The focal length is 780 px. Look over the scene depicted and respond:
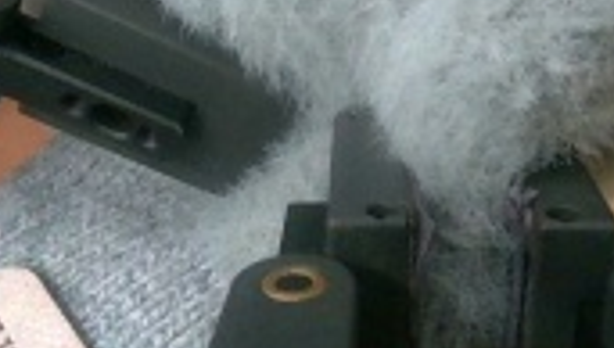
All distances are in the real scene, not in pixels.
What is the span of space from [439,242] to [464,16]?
0.024 meters

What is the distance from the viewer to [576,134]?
0.080m

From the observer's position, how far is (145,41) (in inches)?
3.56

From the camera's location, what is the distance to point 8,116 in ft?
0.813

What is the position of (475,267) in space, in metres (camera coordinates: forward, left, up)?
(0.083, -0.018, -0.010)

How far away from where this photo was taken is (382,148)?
8.5 cm

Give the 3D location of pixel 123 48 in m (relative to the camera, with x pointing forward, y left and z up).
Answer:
(0.091, 0.021, 0.015)

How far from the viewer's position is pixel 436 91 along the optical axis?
3.13 inches

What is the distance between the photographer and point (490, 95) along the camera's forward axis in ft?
0.251

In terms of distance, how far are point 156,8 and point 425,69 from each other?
0.034 metres

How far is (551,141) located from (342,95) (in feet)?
0.083

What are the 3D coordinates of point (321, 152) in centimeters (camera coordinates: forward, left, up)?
(9.4, -0.2, 0.3)

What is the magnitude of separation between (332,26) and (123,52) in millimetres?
24

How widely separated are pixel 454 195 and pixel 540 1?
0.85 inches

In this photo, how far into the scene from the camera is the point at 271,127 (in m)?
0.096

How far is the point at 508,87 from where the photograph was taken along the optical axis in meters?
0.076

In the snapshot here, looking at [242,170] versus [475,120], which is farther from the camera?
[242,170]

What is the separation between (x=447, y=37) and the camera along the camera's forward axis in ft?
0.258
